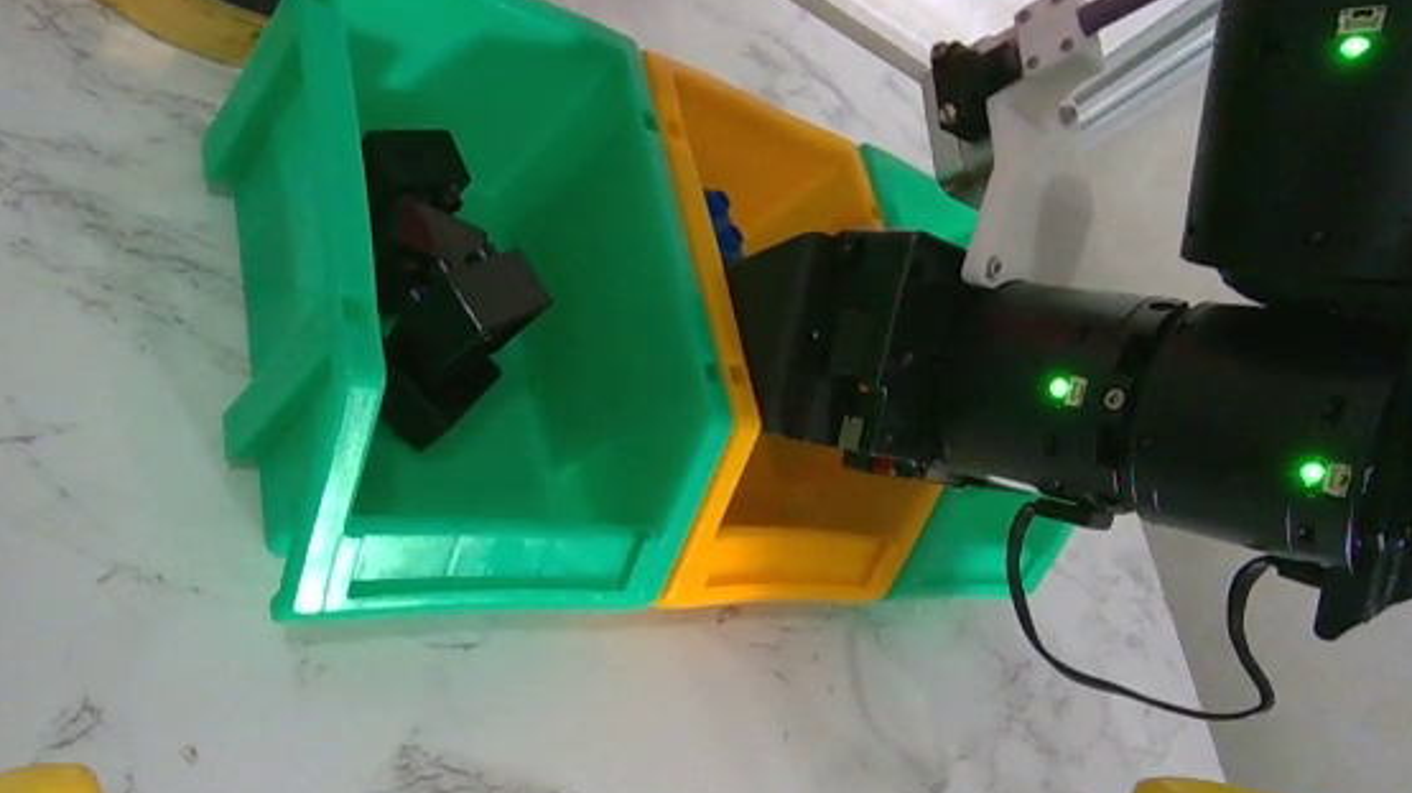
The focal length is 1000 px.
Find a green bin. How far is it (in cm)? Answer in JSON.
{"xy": [559, 498], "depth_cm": 33.6}
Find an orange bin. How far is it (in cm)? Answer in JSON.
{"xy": [786, 554], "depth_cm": 33.9}
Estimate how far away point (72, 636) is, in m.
0.233
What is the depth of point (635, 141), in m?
0.315
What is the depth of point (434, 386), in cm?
29.3
